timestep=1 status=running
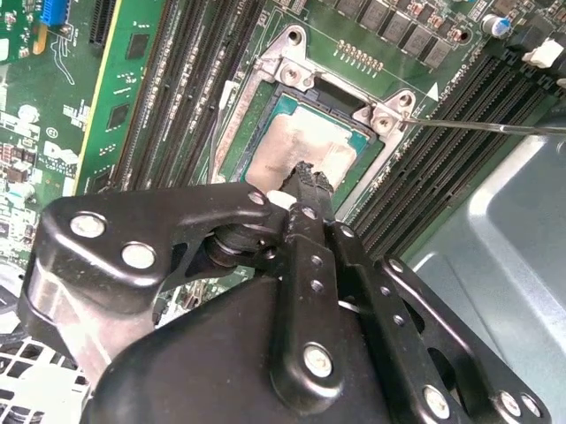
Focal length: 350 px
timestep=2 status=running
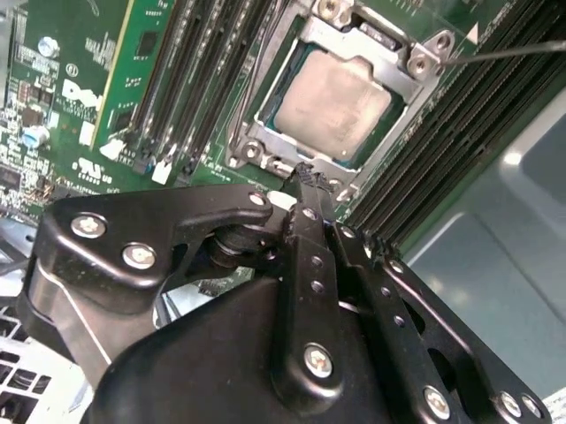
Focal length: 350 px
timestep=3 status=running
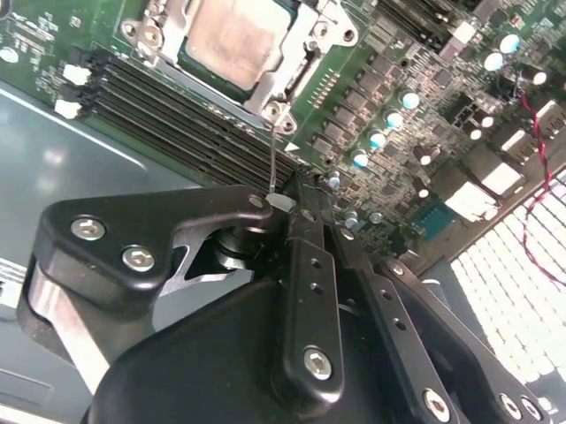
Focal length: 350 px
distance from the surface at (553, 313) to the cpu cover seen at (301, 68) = 6.1 in
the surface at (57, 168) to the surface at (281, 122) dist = 5.3 in
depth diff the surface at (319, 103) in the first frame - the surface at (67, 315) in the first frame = 3.5 in
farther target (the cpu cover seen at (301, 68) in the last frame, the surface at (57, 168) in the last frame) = the surface at (57, 168) in the last frame
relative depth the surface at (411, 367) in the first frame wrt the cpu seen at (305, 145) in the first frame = -3.5 in
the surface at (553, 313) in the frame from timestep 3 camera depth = 5.5 in
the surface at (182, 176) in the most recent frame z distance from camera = 8.7 in
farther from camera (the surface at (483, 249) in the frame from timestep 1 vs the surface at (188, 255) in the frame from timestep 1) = the surface at (483, 249) in the frame from timestep 1
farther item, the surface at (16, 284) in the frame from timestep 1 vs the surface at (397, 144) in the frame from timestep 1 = the surface at (16, 284) in the frame from timestep 1
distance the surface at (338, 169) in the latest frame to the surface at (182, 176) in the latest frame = 3.8 in
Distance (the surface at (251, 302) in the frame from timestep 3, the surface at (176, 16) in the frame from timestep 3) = 5.8 in
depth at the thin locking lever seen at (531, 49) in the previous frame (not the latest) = 4.4 in
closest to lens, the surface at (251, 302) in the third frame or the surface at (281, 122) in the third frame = the surface at (251, 302) in the third frame
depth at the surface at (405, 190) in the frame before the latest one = 7.4 in
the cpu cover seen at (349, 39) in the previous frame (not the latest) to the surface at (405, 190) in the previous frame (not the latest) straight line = 3.3 in
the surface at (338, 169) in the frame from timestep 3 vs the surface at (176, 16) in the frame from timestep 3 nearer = the surface at (176, 16) in the frame from timestep 3
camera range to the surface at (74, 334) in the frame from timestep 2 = 2.6 in
